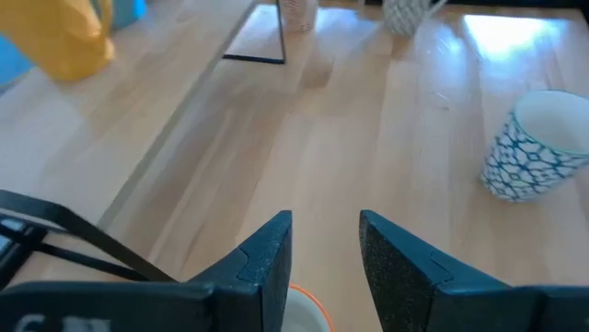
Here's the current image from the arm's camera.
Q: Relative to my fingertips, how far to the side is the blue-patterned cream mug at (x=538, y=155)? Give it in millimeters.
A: Best guess: 214 mm right.
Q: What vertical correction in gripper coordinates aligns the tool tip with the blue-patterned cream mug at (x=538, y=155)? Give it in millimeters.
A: Move 26 mm down.
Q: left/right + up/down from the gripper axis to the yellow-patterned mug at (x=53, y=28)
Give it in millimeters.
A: The gripper should go 228 mm left and 84 mm up.
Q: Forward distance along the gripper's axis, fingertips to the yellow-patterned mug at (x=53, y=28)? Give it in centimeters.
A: 19.3 cm along the approach axis.
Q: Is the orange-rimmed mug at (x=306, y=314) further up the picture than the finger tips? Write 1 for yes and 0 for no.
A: 0.
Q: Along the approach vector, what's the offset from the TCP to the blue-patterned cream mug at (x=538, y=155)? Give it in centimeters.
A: 16.6 cm or so.
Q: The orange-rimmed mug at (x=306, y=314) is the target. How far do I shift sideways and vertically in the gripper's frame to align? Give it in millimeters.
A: The alignment correction needed for the orange-rimmed mug at (x=306, y=314) in the end effector's frame is 4 mm left and 119 mm down.
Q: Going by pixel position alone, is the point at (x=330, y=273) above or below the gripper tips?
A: The point at (x=330, y=273) appears below the gripper tips in the frame.
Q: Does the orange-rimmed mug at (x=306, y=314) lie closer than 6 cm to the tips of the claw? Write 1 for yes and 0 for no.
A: 0
